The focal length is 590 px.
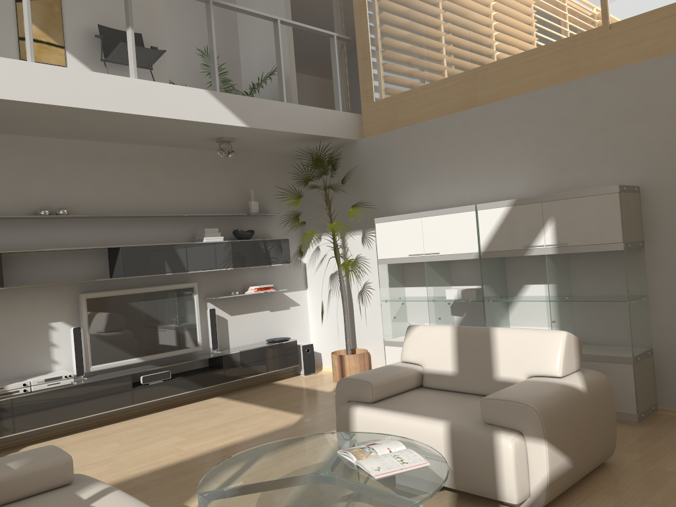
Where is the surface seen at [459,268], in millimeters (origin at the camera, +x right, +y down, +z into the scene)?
(1193, 146, 5763)

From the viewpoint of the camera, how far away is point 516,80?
533cm

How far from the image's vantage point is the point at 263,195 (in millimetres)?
7050

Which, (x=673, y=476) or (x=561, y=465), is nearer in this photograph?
(x=561, y=465)

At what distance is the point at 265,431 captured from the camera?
191 inches

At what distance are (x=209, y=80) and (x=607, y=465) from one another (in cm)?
659

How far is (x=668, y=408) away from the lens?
14.6ft

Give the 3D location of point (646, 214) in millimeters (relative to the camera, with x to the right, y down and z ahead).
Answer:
(2373, -297, 4502)

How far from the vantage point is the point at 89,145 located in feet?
18.5

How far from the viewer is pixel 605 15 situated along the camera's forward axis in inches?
186

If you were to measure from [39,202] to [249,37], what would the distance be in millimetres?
4039

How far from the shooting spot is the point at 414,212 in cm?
613

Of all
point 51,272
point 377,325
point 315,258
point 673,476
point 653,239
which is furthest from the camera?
point 315,258

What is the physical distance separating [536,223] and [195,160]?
369 centimetres

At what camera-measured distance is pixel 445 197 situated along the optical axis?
5.83 m

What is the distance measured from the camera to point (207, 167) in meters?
6.54

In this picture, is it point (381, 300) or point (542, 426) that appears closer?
point (542, 426)

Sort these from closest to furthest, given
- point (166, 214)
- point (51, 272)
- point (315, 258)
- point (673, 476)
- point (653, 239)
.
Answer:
point (673, 476)
point (653, 239)
point (51, 272)
point (166, 214)
point (315, 258)

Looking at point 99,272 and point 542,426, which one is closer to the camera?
point 542,426

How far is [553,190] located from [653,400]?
72.5 inches

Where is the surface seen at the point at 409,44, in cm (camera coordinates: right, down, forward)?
(76, -221, 618)

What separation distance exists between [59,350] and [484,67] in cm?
475

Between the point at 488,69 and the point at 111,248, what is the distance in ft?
13.1
